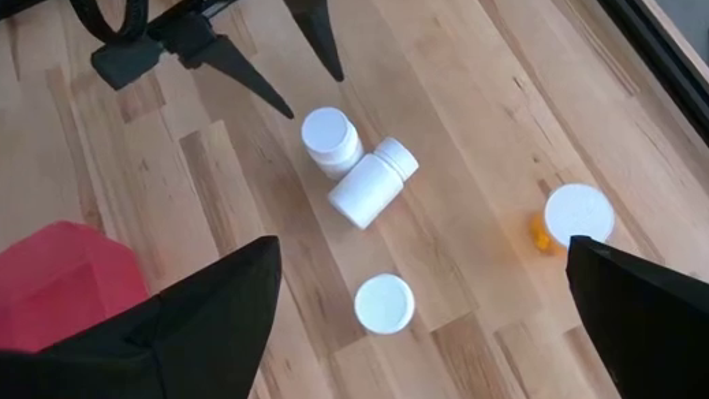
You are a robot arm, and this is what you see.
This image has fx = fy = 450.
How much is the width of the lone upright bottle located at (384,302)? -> I'd say 1.5 inches.
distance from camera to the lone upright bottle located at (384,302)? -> Roughly 11.2 inches.
